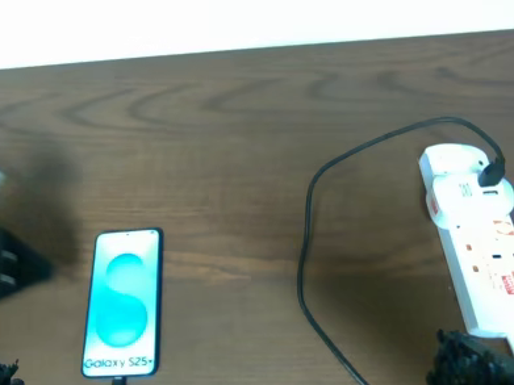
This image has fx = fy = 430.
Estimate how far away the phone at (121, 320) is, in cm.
46.0
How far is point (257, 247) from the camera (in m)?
0.459
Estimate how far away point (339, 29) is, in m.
0.564
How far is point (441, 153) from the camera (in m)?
0.457
